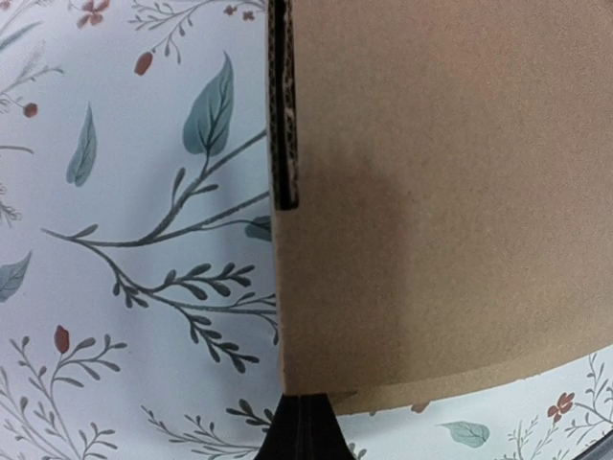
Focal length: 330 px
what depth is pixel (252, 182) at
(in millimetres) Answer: Estimated at 92 millimetres.
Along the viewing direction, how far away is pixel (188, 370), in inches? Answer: 3.7 inches, roughly.
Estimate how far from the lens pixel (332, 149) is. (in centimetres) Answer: Somewhere near 6.2 centimetres.
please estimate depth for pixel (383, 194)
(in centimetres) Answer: It's roughly 6.4 centimetres from the lens.
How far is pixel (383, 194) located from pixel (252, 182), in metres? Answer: Best guess: 0.042 metres.
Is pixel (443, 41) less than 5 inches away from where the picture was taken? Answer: yes
